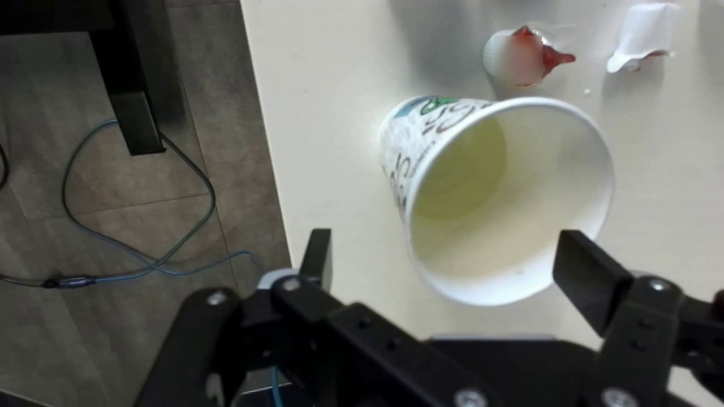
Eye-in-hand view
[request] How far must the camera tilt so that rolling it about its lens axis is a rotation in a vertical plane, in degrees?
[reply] 65 deg.
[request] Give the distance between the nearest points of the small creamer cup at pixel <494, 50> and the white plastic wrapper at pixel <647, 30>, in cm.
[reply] 7 cm.
